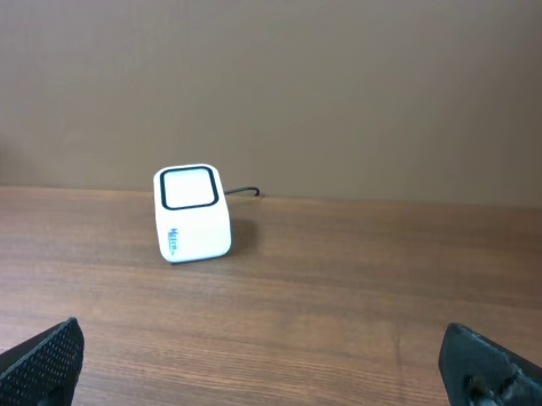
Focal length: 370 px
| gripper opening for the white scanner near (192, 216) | 3 in |
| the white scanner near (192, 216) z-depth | 18 in |
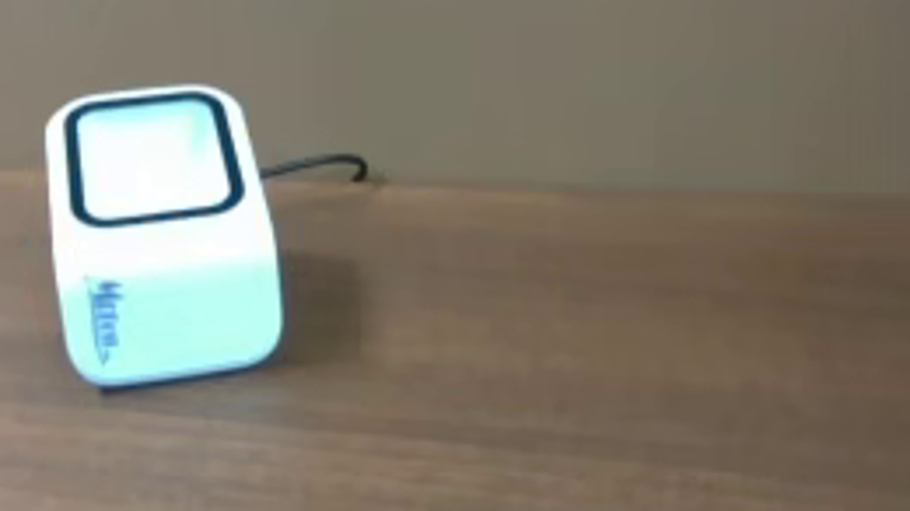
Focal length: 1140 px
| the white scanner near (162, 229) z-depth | 18 in |
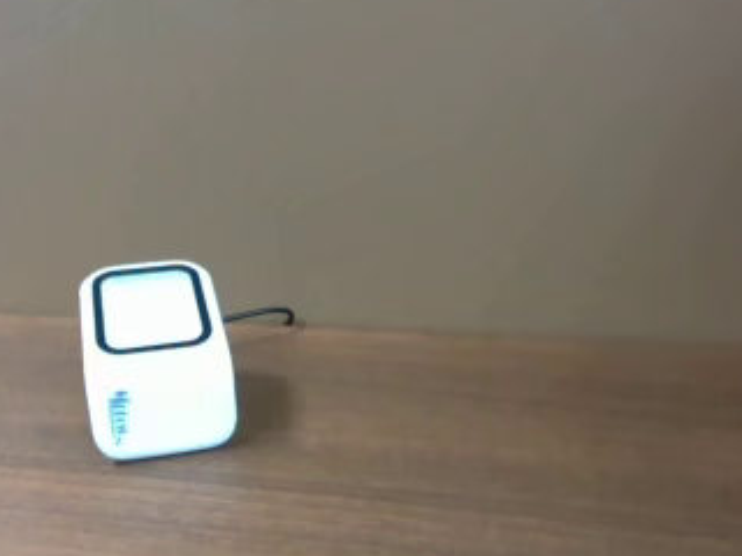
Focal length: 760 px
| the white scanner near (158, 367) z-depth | 18 in |
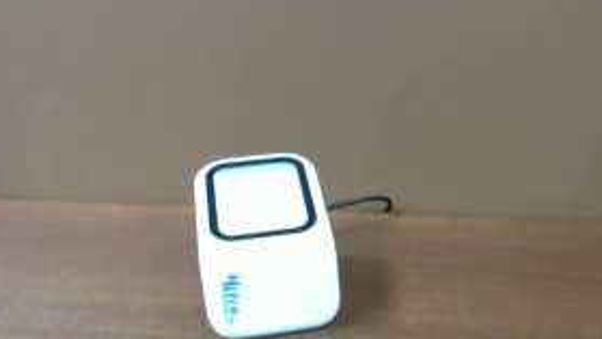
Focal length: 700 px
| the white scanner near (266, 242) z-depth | 18 in |
